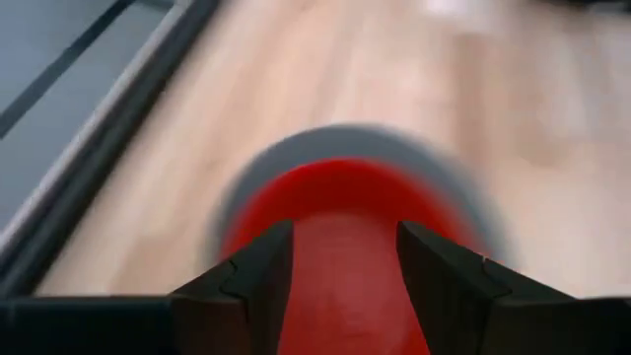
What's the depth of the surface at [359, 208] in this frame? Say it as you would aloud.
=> One hundred eighty-four millimetres
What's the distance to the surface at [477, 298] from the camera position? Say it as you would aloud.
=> Sixty-two millimetres
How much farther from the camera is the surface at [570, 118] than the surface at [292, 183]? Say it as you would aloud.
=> One hundred twenty-seven millimetres
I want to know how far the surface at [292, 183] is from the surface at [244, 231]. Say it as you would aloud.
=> Thirty-five millimetres
